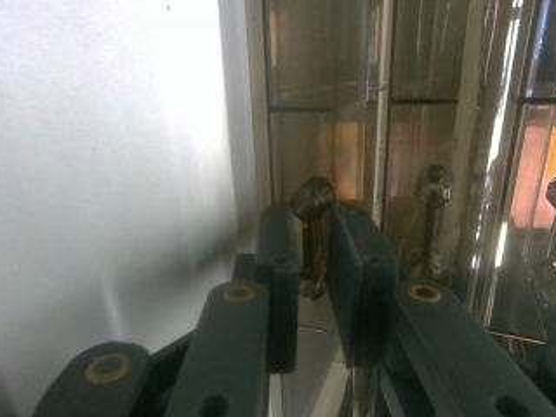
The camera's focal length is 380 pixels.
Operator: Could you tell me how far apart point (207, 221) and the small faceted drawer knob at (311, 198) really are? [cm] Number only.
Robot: 2.9
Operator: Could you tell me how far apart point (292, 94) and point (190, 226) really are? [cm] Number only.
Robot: 4.2
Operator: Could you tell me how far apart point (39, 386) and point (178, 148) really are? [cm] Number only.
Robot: 5.3
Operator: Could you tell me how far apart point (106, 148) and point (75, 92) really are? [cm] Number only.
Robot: 1.1
